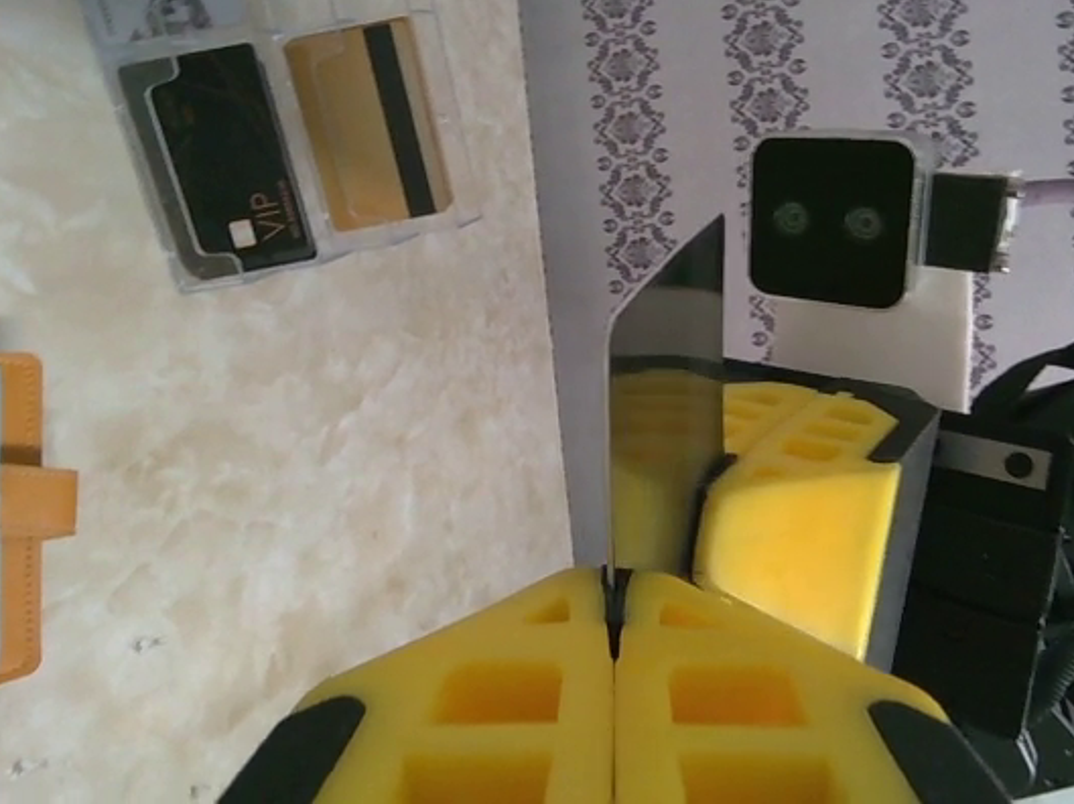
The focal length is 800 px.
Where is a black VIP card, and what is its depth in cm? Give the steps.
Location: (214, 128)
Endpoints: (185, 55), (249, 269)
Span in the image = sqrt((249 - 185)^2 + (269 - 55)^2) = 223 px
True span: about 8.9 cm
Depth = focal length * true span / span in the image = 800 * 8.9 / 223 = 31.9 cm
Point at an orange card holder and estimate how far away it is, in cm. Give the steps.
Location: (39, 498)
Endpoints: (25, 354), (25, 675)
Span in the image = 675 - 354 = 321 px
True span: about 10.4 cm
Depth = focal length * true span / span in the image = 800 * 10.4 / 321 = 25.9 cm
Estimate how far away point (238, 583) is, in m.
0.36
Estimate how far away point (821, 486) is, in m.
0.13
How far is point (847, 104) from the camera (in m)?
0.69
